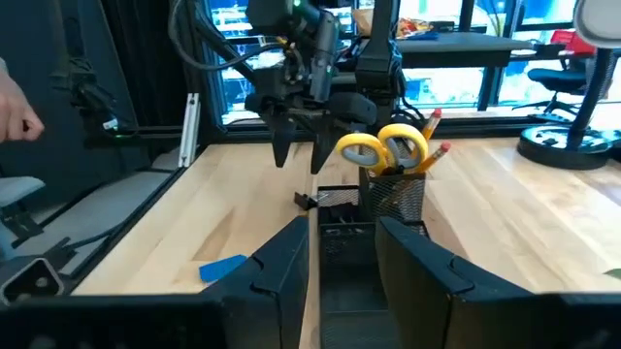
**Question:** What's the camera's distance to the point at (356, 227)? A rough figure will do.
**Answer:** 12 inches

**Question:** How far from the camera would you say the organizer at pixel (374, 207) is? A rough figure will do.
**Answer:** 12 inches

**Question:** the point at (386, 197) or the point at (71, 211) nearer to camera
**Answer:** the point at (386, 197)

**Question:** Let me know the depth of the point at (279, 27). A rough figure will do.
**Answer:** 13 inches

